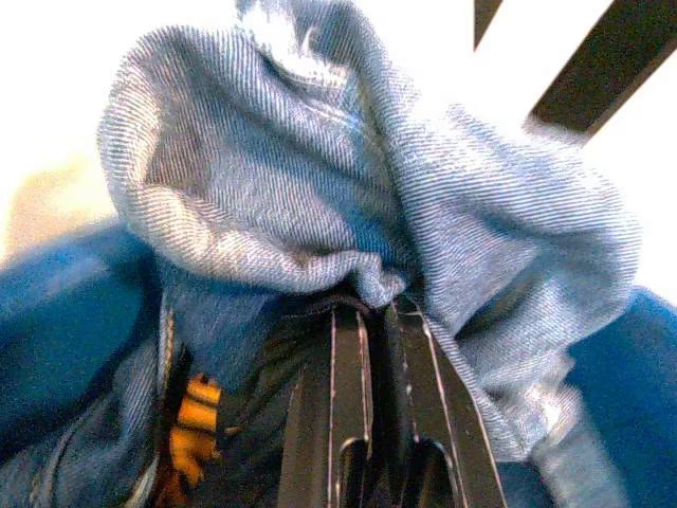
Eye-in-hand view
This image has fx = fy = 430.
**Say the depth of the point at (527, 173). Give it in centimetres.**
around 8.0 centimeters

**The point at (277, 350) and the point at (317, 94): distance (centimetres)?**
around 5.3 centimeters

**distance from camera to the point at (350, 211) (centimetres)?**
around 8.7 centimeters

**How far off is the point at (317, 94) from whoever took this picture (centimetres)?**
around 7.9 centimeters

**What's the distance to the point at (378, 87) from the camera position (centimetres)?**
around 7.9 centimeters

**How far from the camera would you say the point at (360, 121) is (centimetres)?**
around 8.2 centimeters

**What's the range from the camera to the point at (297, 32) (centimetres)?**
around 7.7 centimeters

